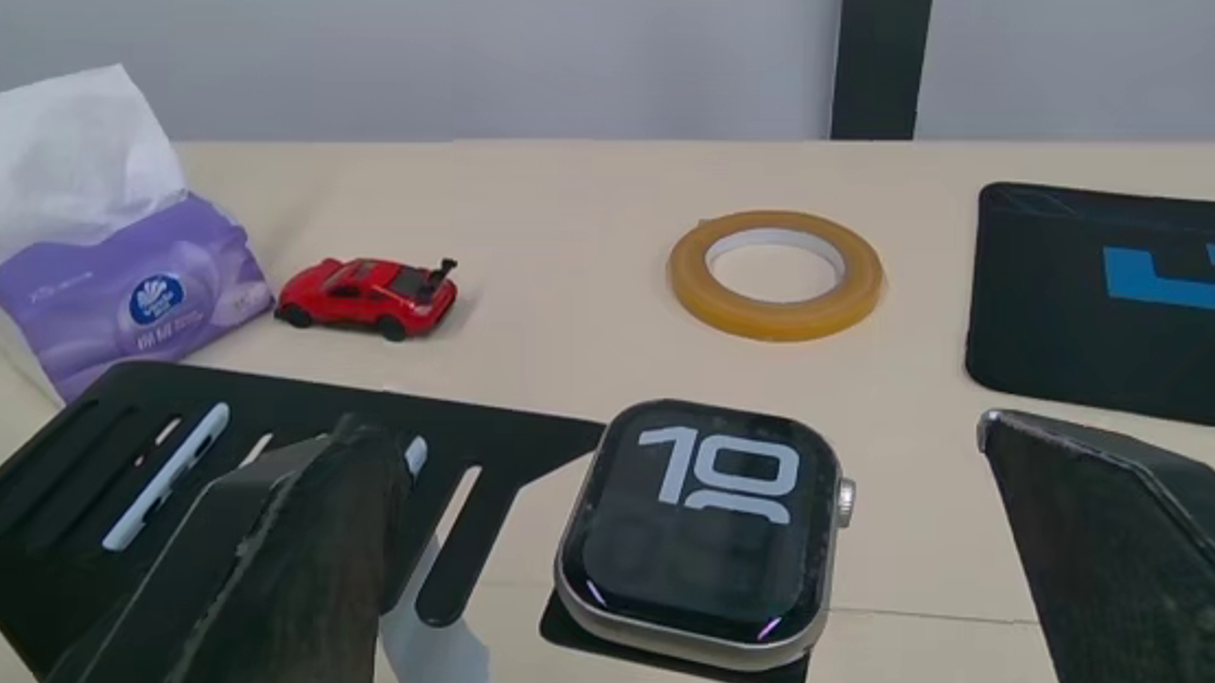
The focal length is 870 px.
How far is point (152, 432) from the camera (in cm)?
15.4
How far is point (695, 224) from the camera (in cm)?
53.1
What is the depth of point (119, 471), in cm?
14.8
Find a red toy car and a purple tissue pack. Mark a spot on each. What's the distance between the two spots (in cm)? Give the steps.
Red toy car: pixel (366, 296), depth: about 45.6 cm
Purple tissue pack: pixel (103, 270), depth: about 42.1 cm
Gap in the image plane: about 12.0 cm
Depth gap = 45.6 - 42.1 = 3.5 cm
Straight-line distance = sqrt(gap in the image plane^2 + depth gap^2) = sqrt(12.0^2 + 3.5^2) = 12.5 cm
